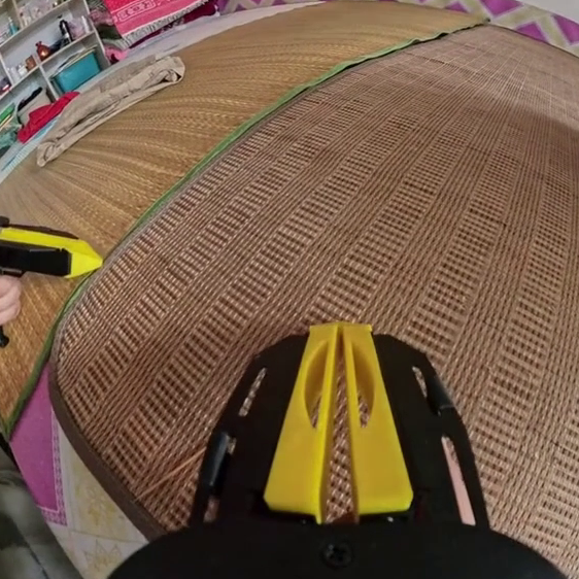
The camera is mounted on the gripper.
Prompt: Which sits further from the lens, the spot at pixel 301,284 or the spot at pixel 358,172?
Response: The spot at pixel 358,172.

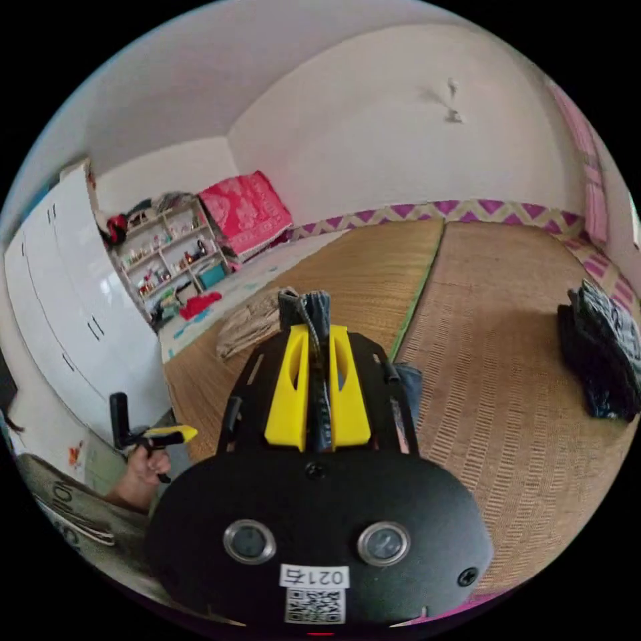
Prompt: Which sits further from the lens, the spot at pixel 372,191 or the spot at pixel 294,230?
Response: The spot at pixel 294,230.

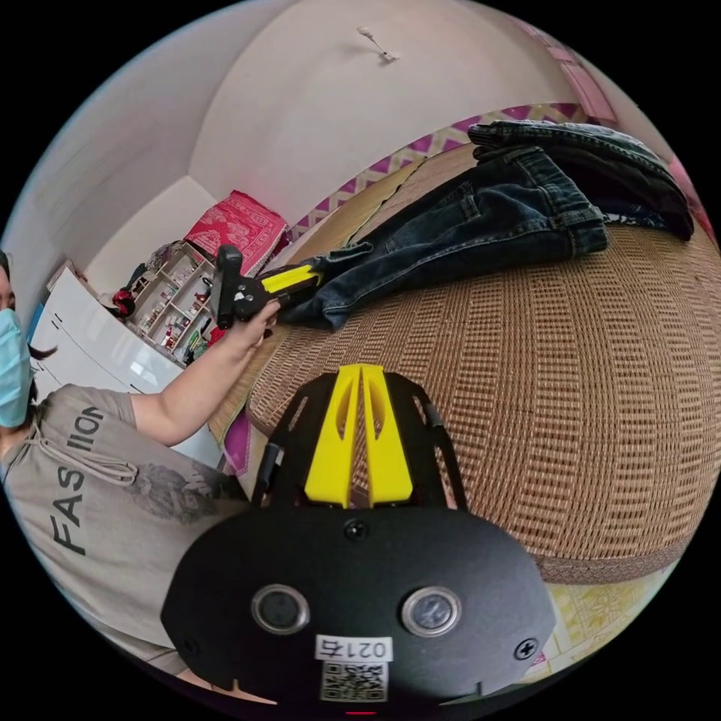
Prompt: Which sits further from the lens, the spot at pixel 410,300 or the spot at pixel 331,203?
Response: The spot at pixel 331,203.

